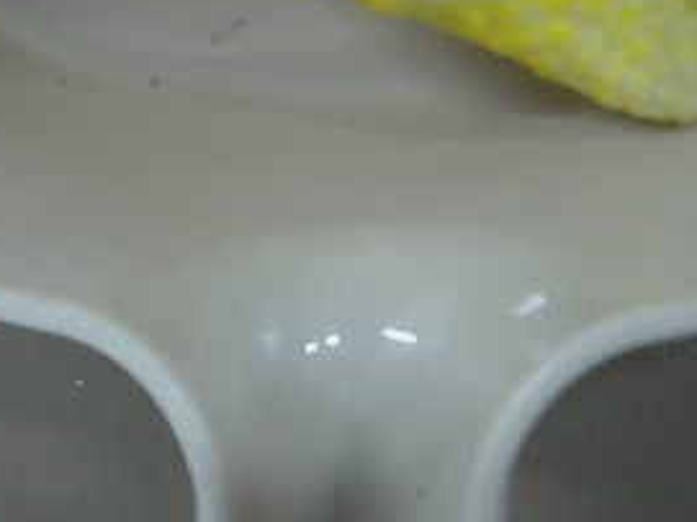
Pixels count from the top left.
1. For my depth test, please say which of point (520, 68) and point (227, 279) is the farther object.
point (520, 68)
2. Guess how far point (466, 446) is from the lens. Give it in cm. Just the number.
14.9
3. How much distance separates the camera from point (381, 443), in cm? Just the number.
14.7
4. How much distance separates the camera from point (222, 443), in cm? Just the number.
14.2
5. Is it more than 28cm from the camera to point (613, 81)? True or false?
false
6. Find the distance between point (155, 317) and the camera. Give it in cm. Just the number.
13.4
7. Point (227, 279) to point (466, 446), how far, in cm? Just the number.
3.6
